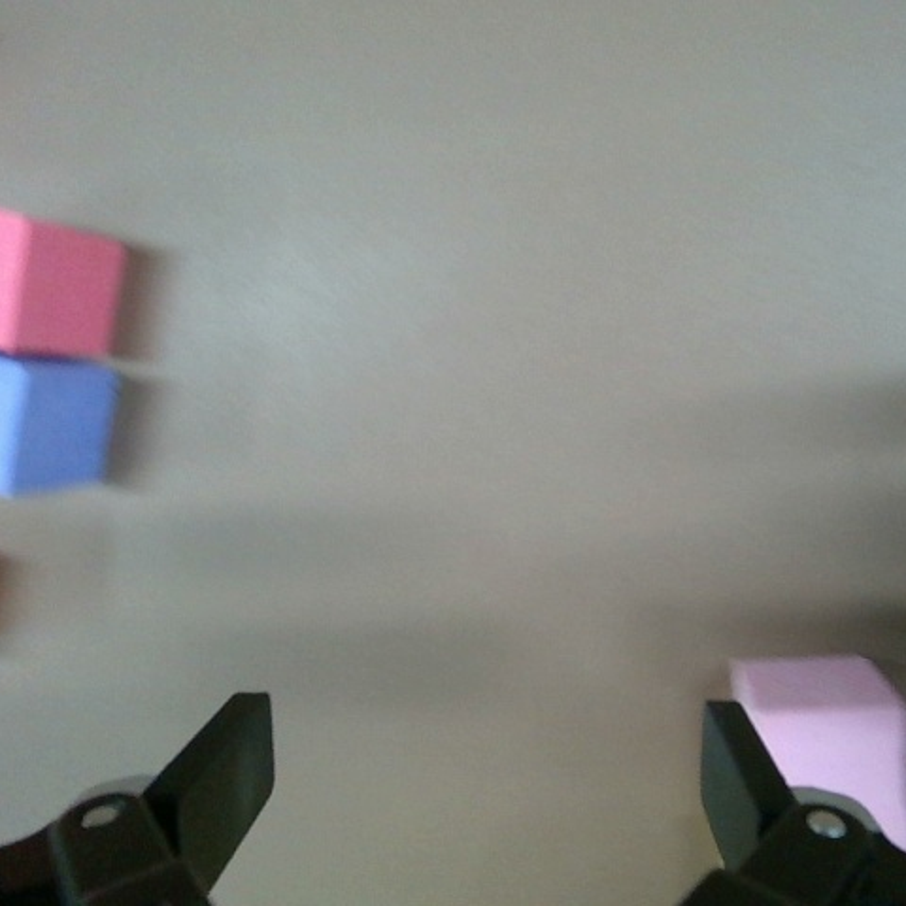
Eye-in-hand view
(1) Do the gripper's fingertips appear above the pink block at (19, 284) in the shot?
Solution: No.
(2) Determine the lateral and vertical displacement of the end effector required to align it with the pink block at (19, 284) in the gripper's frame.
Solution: Left 8.8 inches and up 5.0 inches.
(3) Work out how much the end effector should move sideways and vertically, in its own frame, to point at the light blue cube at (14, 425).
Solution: Left 9.1 inches and up 2.5 inches.
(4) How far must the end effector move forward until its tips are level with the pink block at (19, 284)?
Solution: 6.9 inches.
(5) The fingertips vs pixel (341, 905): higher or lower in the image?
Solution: Higher.
